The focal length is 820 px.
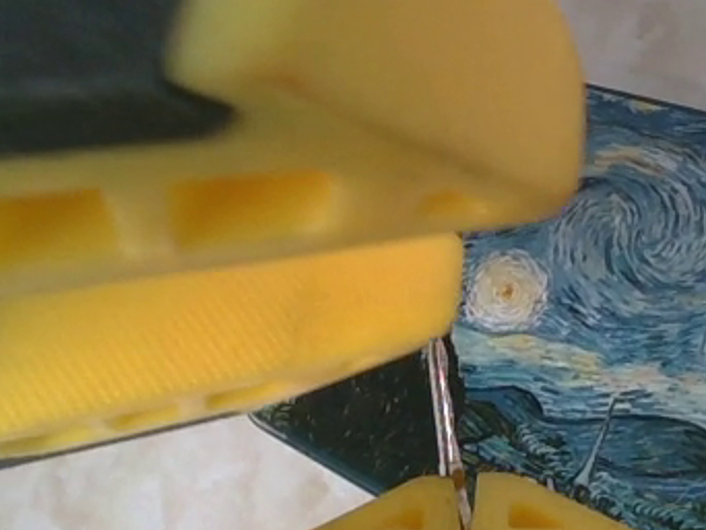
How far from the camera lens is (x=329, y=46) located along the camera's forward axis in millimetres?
40

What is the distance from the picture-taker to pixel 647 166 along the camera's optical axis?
0.685ft

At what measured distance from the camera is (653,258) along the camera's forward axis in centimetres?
19.8

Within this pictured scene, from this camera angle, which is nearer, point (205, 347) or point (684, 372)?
point (205, 347)

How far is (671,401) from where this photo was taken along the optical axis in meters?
0.18

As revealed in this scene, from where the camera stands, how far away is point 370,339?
4.02 inches

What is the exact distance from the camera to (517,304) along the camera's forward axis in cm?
20.9

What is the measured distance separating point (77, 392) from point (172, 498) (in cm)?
23.9

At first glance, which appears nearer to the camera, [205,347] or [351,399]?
[205,347]

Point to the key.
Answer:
(444,417)

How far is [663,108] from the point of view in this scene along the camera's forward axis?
214 mm

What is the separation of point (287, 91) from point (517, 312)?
17.8cm

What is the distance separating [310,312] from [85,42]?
69 mm

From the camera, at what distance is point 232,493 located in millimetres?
311

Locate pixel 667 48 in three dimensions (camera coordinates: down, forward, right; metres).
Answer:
(-0.087, 0.310, 0.127)

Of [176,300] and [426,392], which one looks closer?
[176,300]

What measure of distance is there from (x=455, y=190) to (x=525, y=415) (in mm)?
152

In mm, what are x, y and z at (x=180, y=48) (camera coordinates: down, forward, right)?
(-10, 36, -7)
